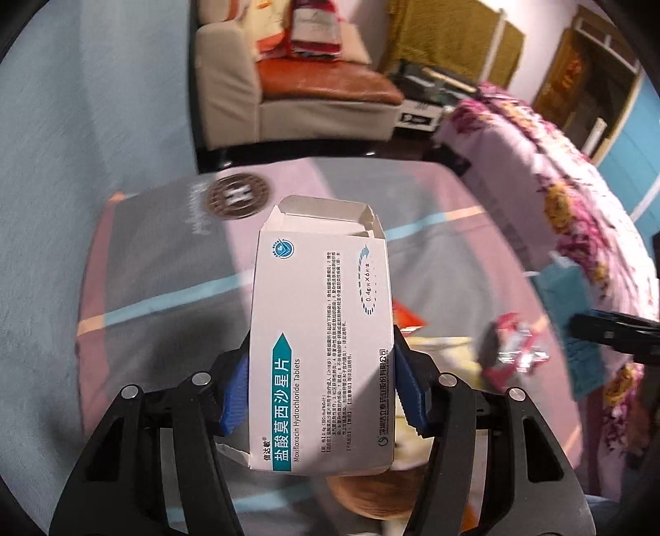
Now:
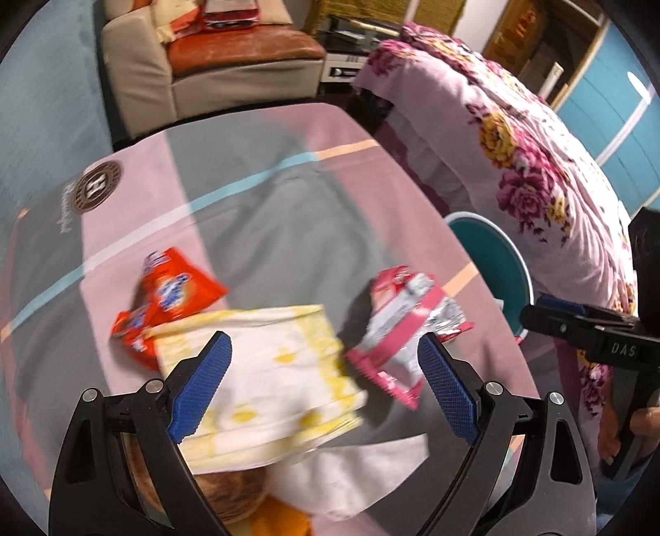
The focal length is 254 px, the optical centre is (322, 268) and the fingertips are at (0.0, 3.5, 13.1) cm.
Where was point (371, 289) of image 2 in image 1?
[494, 328]
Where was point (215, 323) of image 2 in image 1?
[415, 346]
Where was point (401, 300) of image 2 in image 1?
[516, 336]
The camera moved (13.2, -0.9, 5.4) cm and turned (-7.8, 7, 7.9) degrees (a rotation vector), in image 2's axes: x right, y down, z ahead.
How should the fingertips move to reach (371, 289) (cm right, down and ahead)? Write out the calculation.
Same point in image 1: (494, 328)
Lens distortion: too large to triangulate
Depth ≈ 21.8 cm
Right of the camera = (x − centre x) × depth ÷ focal length = (371 − 322) × 21.8 ÷ 254 = 4.2 cm
Down from the camera = (y − centre y) × depth ÷ focal length = (289 − 268) × 21.8 ÷ 254 = 1.8 cm
Offset = (right, down, depth) − fingertips = (4.2, 1.8, 21.8) − (0.0, 3.5, 13.1) = (4.2, -1.7, 8.7) cm
Is that point where the fingertips would close? no
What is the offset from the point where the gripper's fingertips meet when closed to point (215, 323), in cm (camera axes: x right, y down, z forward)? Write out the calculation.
Same point in image 1: (415, 346)
Lens distortion: too large to triangulate
Depth ≈ 15.8 cm
Right of the camera ≈ -7.2 cm
Down from the camera ≈ 3.7 cm
Offset = (right, down, depth) − fingertips = (-7.2, 3.7, 15.8) − (0.0, 3.5, 13.1) = (-7.2, 0.2, 2.7) cm
Is that point where the fingertips would close? no
